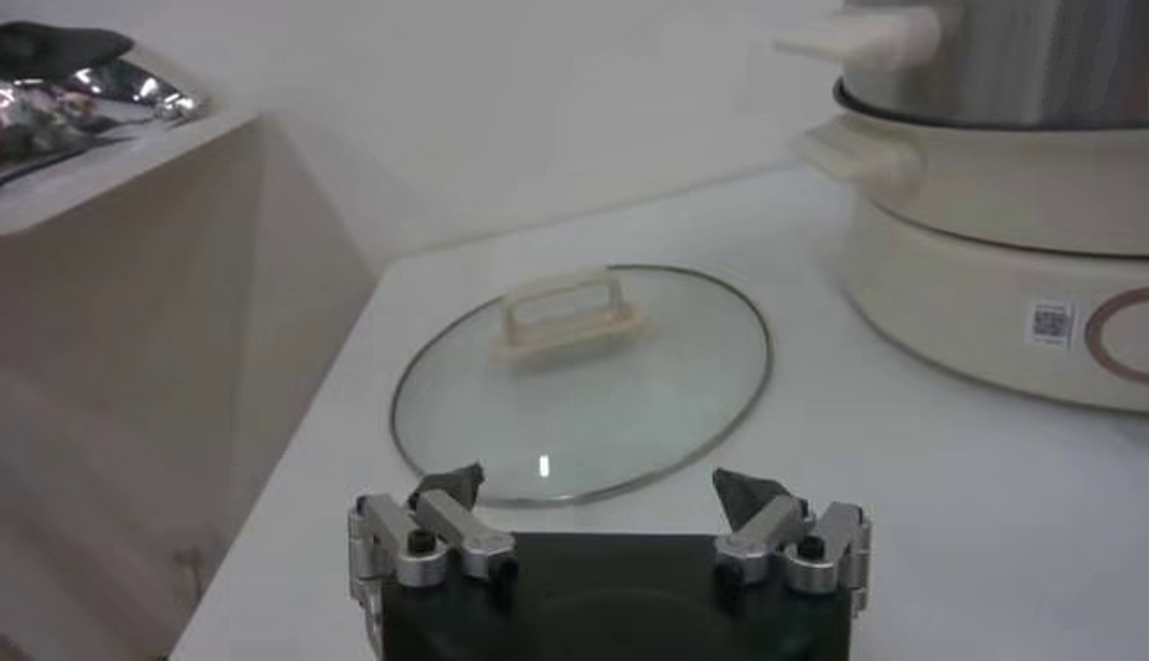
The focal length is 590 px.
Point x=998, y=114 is 16 cm above the work surface.
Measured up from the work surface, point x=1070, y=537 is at 0 cm.
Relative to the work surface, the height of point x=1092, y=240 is 10 cm.
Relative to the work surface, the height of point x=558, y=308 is 5 cm.
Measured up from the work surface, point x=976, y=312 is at 6 cm.
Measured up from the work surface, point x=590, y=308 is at 4 cm.
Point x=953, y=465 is 0 cm above the work surface.
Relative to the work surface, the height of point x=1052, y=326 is 6 cm.
